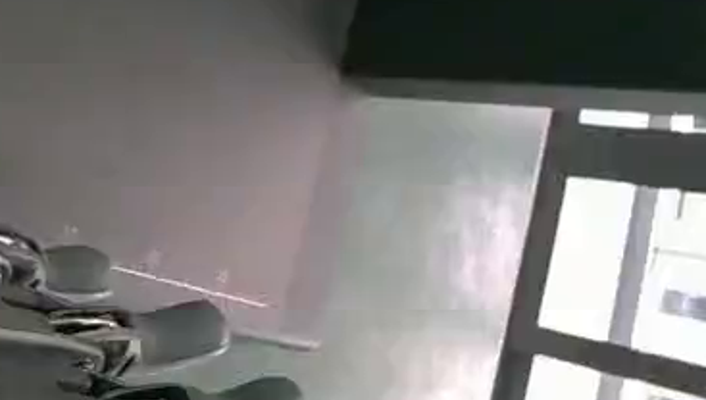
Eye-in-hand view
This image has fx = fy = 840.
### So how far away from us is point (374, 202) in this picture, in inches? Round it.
19 in

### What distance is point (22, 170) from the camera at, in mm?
265 mm

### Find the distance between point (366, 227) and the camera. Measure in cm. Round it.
47 cm

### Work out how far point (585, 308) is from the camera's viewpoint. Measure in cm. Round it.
202 cm

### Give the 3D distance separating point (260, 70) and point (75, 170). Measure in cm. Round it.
11 cm

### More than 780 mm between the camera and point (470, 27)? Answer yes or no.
No

